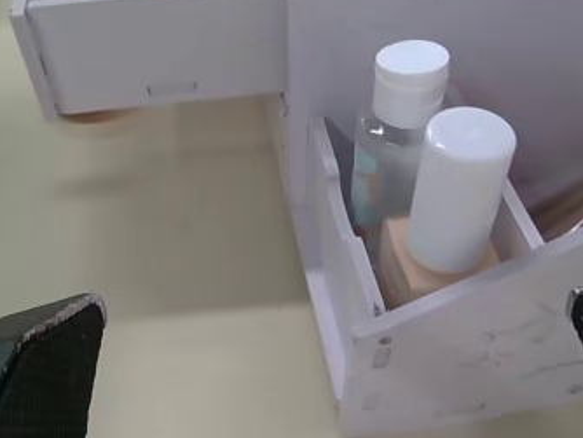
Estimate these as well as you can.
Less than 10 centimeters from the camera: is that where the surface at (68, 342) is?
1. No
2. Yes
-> 2
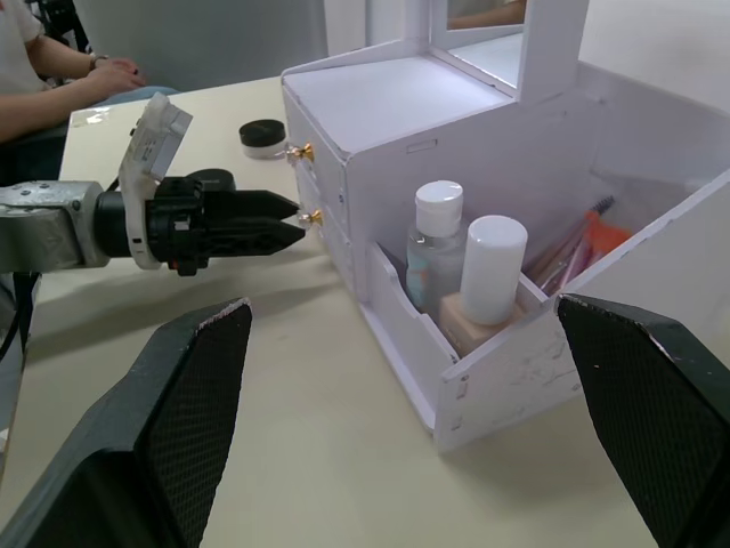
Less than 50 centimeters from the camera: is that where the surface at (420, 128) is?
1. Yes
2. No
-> 1
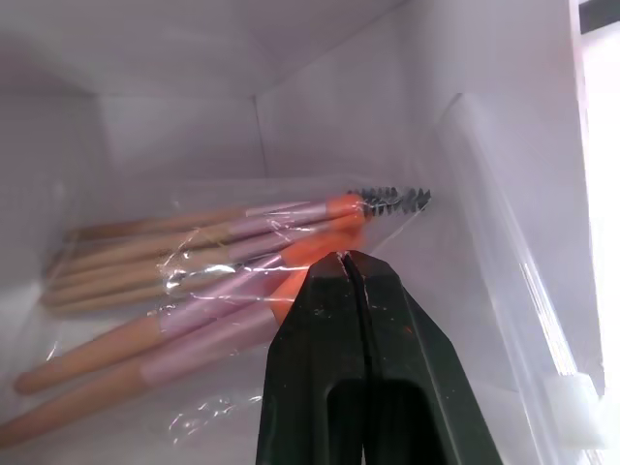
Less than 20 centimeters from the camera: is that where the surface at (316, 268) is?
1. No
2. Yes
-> 2
